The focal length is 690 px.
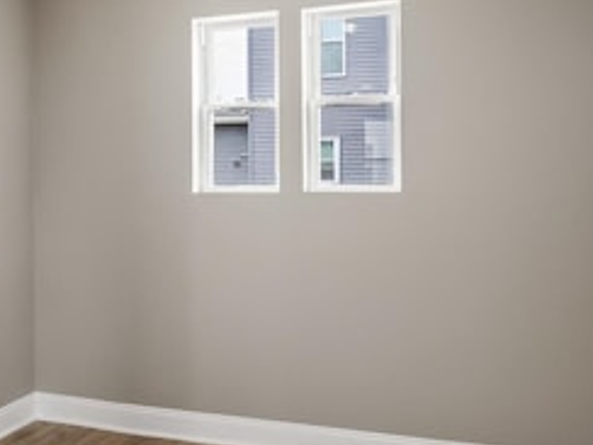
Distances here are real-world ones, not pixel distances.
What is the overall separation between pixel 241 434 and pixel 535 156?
2.04 m

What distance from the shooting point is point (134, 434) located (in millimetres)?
3836

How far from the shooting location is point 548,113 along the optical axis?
3.29m

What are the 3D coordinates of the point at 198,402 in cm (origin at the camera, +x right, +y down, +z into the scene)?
(-56, 98, 378)

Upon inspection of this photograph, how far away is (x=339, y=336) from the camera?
3.57 m

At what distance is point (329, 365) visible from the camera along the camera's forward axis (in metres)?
3.59

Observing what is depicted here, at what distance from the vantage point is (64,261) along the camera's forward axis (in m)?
3.92

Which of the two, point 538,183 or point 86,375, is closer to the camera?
point 538,183

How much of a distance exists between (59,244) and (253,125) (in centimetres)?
136

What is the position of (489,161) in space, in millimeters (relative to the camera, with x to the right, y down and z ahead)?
(879, -292, 3363)

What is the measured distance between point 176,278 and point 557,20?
2.27 metres

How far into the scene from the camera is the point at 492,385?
3419 millimetres

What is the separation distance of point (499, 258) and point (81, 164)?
2.29 meters

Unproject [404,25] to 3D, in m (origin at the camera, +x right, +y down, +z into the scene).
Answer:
(0.51, -0.96, 3.41)

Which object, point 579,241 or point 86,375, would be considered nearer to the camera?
point 579,241

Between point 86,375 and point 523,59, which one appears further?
point 86,375

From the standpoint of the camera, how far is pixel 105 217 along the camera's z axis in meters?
3.85

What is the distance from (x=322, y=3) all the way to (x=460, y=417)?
2135 millimetres

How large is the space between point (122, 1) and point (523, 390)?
288 centimetres

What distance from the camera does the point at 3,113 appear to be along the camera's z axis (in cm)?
365

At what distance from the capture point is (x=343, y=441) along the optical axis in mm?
3602
